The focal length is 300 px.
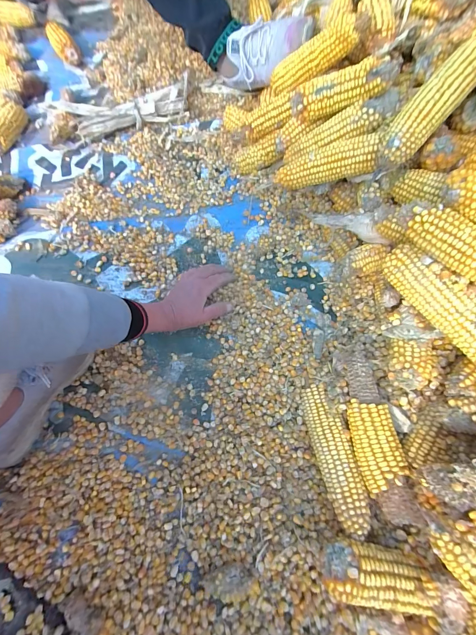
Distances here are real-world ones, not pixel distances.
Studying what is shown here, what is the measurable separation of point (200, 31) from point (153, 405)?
26.74 inches

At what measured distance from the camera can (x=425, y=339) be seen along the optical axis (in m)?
0.376

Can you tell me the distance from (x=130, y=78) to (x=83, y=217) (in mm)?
386

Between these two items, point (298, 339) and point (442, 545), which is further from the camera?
point (298, 339)

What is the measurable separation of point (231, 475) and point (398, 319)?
11.99 inches

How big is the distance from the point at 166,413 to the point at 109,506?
0.448 feet

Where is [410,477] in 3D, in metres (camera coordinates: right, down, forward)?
(0.202, 0.187, 0.354)

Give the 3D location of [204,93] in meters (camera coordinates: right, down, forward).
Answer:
(-0.075, -0.506, 0.683)

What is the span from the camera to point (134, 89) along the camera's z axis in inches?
28.11

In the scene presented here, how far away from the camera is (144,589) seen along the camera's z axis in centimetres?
36.3

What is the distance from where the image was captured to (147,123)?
2.177 ft

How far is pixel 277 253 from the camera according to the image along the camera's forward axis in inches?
22.04

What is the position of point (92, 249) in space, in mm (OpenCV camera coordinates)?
(-278, -131, 580)

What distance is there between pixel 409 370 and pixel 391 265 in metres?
0.128

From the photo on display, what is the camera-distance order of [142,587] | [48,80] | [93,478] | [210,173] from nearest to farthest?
1. [142,587]
2. [93,478]
3. [210,173]
4. [48,80]

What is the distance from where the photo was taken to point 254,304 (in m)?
0.496

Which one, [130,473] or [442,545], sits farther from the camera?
[130,473]

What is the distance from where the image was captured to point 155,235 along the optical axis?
58.6cm

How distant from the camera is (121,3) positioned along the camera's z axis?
2.669 feet

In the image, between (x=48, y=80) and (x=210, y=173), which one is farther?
(x=48, y=80)

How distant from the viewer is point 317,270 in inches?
21.34

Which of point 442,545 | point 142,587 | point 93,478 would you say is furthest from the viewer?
point 93,478

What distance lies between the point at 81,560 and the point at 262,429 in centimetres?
28.2
